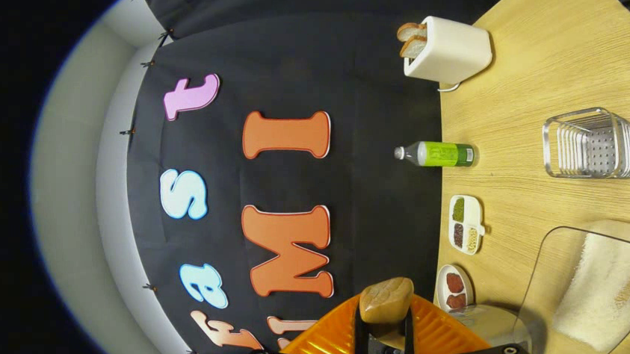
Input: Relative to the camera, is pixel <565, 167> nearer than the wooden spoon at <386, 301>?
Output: Nope
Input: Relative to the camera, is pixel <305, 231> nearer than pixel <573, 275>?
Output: Nope
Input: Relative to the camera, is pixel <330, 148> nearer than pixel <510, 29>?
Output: Nope
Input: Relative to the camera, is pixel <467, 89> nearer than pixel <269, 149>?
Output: Yep
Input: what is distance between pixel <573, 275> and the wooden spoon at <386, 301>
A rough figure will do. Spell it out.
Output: Thirty-five centimetres
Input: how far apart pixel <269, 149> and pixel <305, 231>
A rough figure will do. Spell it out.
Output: Thirty-three centimetres
